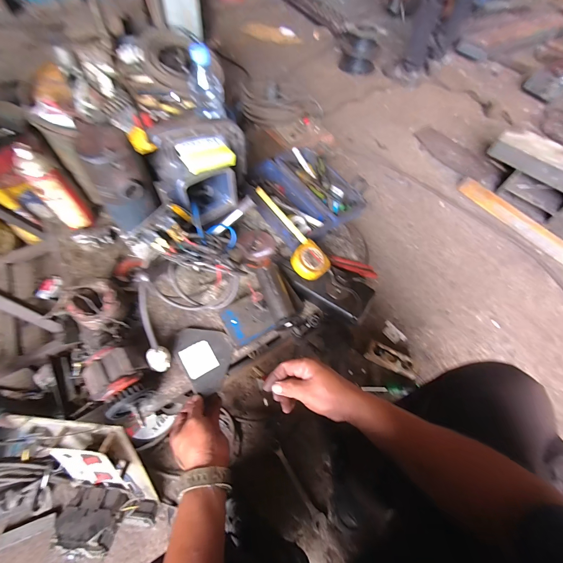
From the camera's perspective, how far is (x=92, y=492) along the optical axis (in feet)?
1.87

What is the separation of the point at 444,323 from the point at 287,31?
2.17 meters

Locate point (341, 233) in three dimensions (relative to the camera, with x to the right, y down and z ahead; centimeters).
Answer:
(16.0, -13.0, 73.6)

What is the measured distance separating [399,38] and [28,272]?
2.46m

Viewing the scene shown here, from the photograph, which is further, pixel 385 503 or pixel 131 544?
pixel 131 544

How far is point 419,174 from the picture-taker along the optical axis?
128.7 cm

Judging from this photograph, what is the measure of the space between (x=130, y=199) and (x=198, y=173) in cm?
10.9

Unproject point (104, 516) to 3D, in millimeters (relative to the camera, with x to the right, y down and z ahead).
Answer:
(-353, 468, 547)

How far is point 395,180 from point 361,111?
55.1 centimetres

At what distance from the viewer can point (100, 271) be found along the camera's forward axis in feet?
2.10

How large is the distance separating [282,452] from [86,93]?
3.283 ft

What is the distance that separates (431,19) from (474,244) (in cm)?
127.1

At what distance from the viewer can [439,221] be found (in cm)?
116.7

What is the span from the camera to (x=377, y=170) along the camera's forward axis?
129.5cm

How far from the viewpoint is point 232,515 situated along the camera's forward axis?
0.61 m

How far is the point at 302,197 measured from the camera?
2.377 feet

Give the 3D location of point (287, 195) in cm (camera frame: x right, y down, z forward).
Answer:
(1.7, -23.8, 75.9)

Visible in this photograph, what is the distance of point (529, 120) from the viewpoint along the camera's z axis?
5.287 ft

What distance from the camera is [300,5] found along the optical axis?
6.618ft

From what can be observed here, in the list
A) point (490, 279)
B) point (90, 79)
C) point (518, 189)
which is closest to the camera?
point (90, 79)

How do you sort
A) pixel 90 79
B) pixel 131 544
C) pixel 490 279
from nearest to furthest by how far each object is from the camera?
1. pixel 131 544
2. pixel 90 79
3. pixel 490 279

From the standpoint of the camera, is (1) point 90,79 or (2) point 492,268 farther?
(2) point 492,268

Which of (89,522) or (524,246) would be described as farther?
(524,246)
